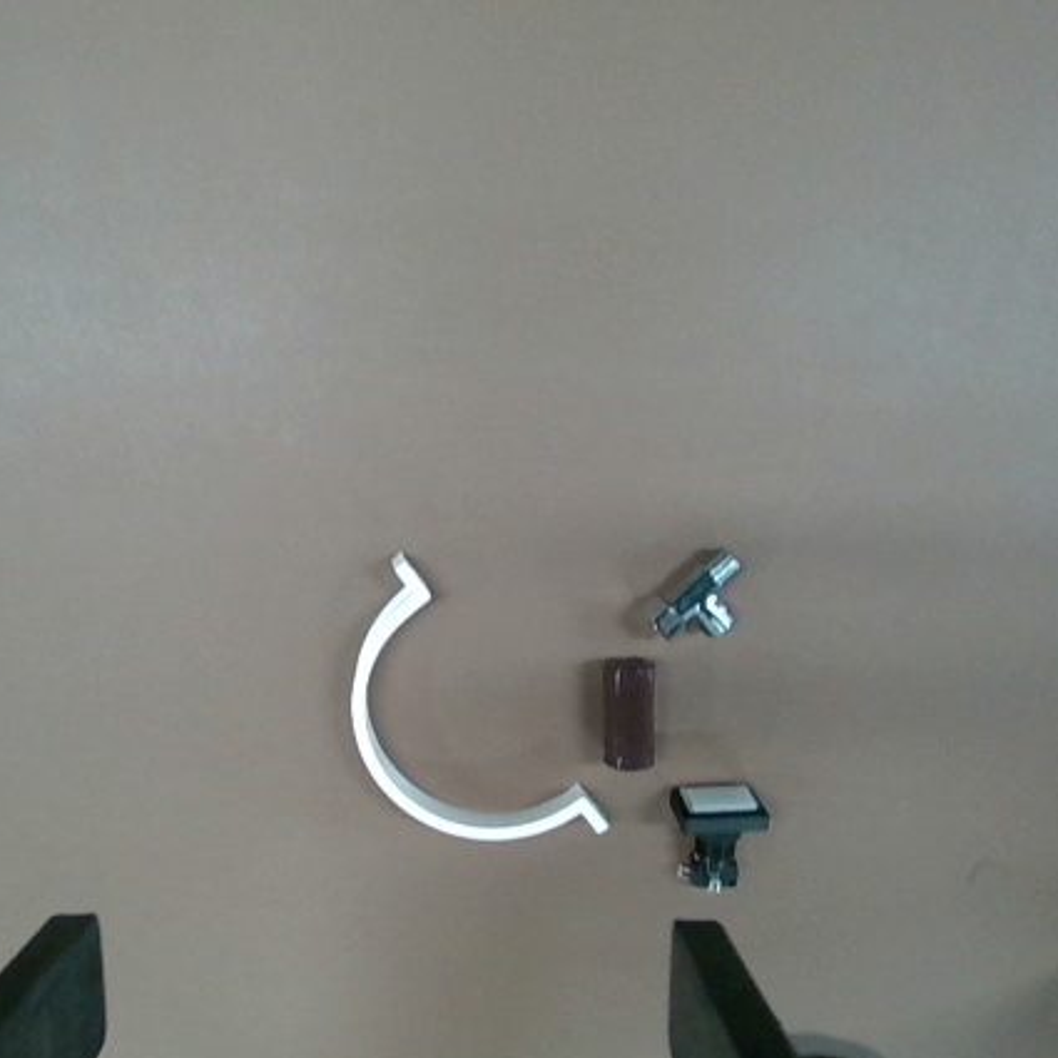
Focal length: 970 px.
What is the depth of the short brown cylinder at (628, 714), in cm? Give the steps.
Physical span ≈ 6.5 cm
Edges: (628, 658), (628, 770)
Apparent span = 770 - 658 = 112 px
Depth = focal length · physical span / apparent span = 970 · 6.5 / 112 = 56.3 cm
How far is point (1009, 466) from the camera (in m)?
0.550
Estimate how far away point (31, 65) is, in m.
0.493
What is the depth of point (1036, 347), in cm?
53.6
